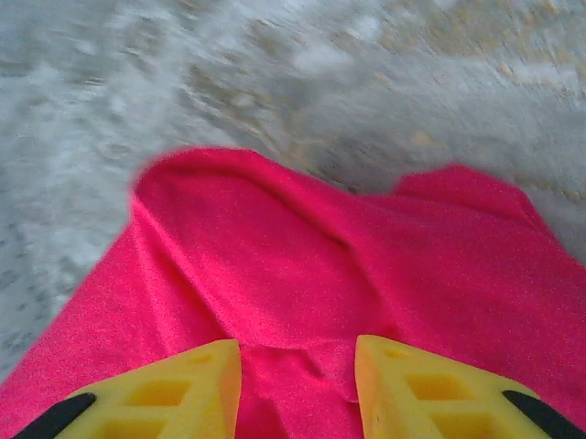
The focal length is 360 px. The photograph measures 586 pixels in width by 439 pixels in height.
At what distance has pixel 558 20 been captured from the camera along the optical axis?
14.2cm

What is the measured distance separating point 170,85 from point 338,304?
22.2cm

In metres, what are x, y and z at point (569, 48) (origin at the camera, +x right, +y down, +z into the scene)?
(0.110, -0.069, 0.141)

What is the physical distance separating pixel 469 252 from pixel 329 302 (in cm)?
6.7

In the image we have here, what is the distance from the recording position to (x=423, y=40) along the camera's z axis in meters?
0.17

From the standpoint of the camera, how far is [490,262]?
15.7cm

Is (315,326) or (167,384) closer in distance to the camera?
(167,384)

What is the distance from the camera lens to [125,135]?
1.098ft

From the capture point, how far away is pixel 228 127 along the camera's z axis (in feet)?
0.84

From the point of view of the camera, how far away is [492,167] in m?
0.17

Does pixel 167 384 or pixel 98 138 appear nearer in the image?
pixel 167 384

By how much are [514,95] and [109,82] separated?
329 millimetres

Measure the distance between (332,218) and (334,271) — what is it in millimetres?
25

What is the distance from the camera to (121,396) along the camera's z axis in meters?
0.06

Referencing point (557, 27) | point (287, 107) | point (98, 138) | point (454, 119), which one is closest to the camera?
point (557, 27)

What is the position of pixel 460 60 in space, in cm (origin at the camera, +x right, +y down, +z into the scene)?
(7.7, -7.4, 16.4)

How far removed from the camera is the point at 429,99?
176 mm
